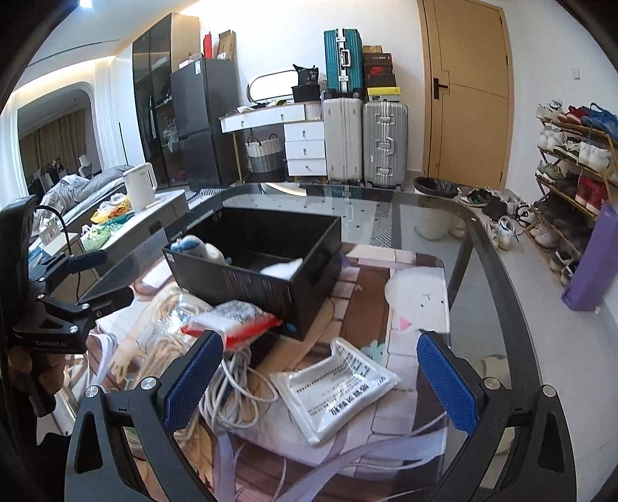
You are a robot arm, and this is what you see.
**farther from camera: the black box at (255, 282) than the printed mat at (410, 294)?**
nope

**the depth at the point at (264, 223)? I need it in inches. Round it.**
about 12 in

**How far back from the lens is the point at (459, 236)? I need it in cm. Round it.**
about 38 cm

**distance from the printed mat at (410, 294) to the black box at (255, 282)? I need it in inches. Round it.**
about 7 in

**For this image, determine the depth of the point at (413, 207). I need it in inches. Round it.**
about 20 in

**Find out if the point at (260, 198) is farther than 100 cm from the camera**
nope

